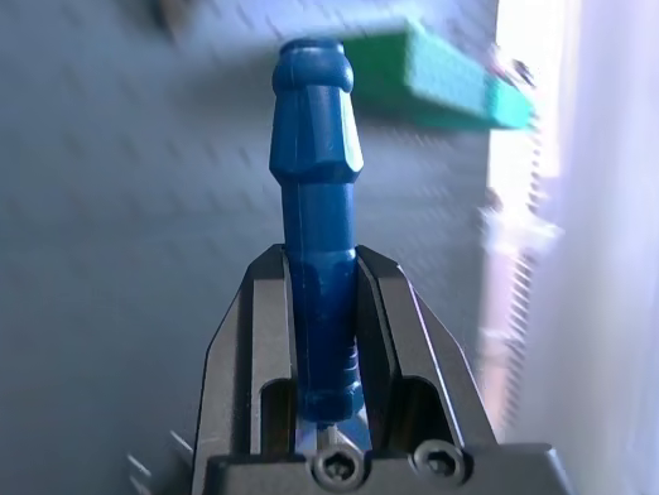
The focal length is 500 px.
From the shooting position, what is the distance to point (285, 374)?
0.083 meters

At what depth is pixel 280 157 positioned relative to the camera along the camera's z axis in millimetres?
112

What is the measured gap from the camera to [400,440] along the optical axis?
0.299 feet

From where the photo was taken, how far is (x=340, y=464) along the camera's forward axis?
2.52 inches

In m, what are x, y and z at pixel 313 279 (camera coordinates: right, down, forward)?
(-0.004, 0.007, 0.114)

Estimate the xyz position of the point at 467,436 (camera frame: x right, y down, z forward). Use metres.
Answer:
(0.020, 0.028, 0.074)

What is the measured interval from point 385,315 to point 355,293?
0.066 feet

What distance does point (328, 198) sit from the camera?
114 mm

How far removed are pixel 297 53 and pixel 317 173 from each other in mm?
27

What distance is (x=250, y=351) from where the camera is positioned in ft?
0.292

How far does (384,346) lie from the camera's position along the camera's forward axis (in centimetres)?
9.2

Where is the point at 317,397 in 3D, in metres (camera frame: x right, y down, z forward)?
(-0.003, 0.036, 0.120)

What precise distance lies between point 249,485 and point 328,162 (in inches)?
2.77

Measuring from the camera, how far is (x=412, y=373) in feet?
0.275

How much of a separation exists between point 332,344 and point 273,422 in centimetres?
3.6

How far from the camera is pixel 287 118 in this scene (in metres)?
0.113
